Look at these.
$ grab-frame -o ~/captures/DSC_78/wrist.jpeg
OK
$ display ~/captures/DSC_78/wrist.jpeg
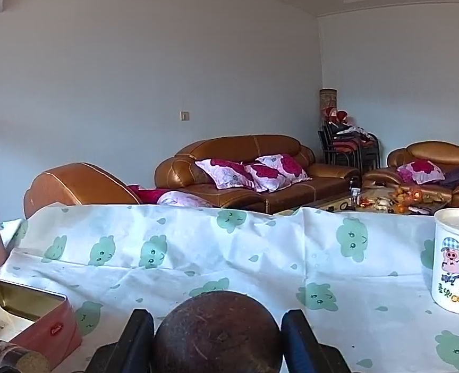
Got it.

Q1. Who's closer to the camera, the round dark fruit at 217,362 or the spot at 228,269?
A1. the round dark fruit at 217,362

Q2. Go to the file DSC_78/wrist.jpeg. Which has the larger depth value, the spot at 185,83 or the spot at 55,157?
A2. the spot at 185,83

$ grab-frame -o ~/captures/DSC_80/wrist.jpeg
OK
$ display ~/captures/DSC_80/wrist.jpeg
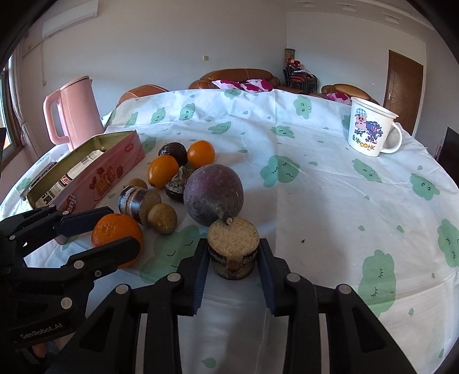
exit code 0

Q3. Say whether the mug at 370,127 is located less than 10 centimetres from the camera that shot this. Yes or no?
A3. no

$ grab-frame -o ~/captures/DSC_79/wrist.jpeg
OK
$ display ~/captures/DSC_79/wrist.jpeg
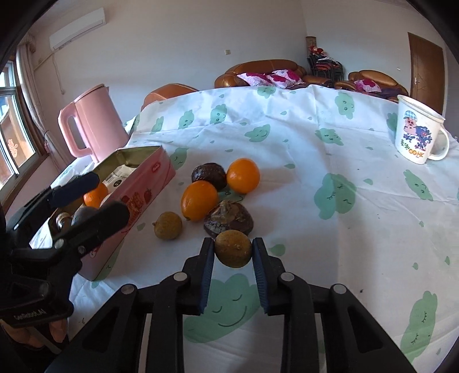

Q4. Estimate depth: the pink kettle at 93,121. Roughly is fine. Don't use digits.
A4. thirty-four centimetres

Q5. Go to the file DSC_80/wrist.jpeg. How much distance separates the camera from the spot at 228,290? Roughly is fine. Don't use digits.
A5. eleven centimetres

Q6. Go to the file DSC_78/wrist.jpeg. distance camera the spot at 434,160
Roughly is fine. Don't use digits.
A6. three hundred twenty-five centimetres

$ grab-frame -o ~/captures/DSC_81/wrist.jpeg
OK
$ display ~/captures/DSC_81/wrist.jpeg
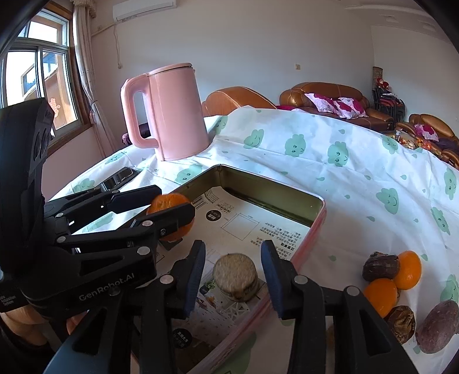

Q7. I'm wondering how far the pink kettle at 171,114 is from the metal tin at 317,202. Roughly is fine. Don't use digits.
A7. thirty-three centimetres

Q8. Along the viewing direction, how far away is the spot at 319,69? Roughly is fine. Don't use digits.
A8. two hundred thirty-two centimetres

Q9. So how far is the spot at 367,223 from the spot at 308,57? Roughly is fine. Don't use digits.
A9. three hundred fifteen centimetres

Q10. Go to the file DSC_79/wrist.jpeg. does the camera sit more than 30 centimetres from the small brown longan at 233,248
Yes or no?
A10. no

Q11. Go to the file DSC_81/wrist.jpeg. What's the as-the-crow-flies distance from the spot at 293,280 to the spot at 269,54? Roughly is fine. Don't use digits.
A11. two hundred eighty-four centimetres

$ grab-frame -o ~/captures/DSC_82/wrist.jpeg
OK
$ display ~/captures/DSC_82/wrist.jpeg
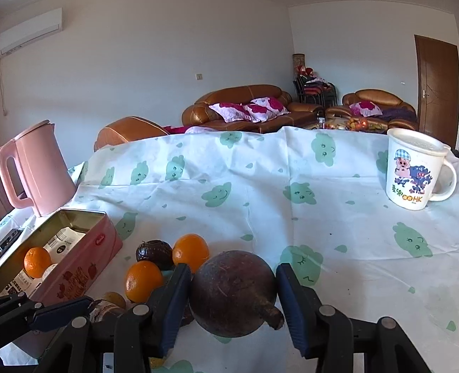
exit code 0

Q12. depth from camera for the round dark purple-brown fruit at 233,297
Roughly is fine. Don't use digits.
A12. nine centimetres

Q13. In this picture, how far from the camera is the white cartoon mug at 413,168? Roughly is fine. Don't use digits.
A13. twenty centimetres

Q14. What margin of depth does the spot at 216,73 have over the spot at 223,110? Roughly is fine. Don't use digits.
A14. forty-two centimetres

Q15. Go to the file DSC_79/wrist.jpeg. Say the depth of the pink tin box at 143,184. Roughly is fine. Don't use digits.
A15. twenty centimetres

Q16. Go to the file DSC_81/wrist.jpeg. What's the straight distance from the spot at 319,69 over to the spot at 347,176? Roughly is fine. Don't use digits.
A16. three hundred sixteen centimetres

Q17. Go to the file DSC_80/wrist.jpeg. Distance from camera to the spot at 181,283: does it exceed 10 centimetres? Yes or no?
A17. no

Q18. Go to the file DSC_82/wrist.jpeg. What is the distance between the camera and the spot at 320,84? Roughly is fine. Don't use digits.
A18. three hundred forty-six centimetres

